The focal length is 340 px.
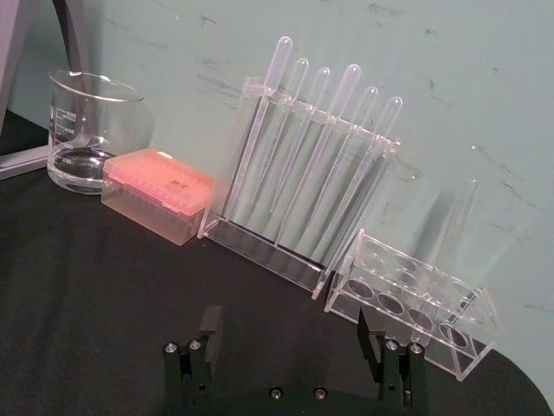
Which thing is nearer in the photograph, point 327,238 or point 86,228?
point 86,228

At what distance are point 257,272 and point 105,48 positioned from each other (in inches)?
13.28

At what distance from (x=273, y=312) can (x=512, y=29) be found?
1.115ft

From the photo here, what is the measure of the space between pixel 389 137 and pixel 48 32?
1.486ft

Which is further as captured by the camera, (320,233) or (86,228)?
(320,233)

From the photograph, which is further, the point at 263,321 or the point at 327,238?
the point at 327,238

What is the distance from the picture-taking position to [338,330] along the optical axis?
1.133 feet

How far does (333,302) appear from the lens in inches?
14.17

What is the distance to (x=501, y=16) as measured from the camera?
300 millimetres

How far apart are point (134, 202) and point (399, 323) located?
0.314 meters

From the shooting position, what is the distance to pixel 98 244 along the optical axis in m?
0.331

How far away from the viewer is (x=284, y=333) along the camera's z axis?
1.044 feet

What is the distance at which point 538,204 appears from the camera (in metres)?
0.344

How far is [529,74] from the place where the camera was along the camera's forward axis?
0.309m

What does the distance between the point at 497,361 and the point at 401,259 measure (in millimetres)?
159

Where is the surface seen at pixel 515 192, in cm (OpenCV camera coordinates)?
(24.7, -1.6, 34.7)

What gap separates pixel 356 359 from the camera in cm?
32.0

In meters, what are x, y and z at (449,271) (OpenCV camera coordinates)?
(0.205, 0.074, 0.397)

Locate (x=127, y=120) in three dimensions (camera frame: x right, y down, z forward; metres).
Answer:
(-0.163, -0.097, 0.375)

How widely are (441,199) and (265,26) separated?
0.267 meters

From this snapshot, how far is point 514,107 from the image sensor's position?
320 millimetres
